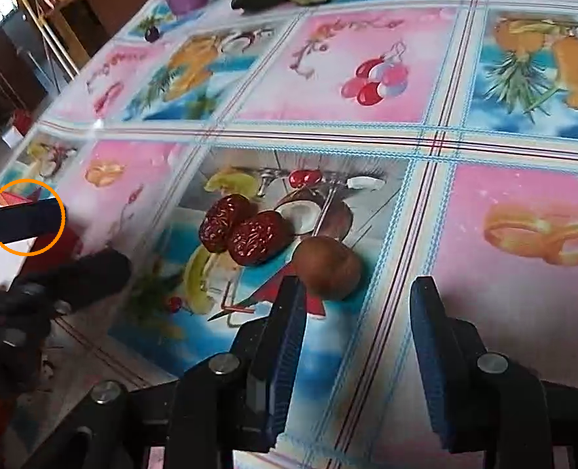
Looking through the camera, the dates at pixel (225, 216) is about 18.9 centimeters away.
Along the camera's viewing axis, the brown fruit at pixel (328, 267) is 14.7 centimeters out.
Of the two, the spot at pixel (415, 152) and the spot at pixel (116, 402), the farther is the spot at pixel (415, 152).
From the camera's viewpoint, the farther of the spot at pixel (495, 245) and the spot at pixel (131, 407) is the spot at pixel (495, 245).
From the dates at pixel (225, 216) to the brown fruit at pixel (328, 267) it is 6.4 centimeters.
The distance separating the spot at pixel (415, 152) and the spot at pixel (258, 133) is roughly 9.8 centimeters.
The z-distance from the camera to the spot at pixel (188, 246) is 20.7 centimeters.
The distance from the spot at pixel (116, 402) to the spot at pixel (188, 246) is 13.8 centimeters.
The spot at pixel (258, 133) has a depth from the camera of 23.4 centimeters.
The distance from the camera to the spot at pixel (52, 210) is 19.5 centimeters.
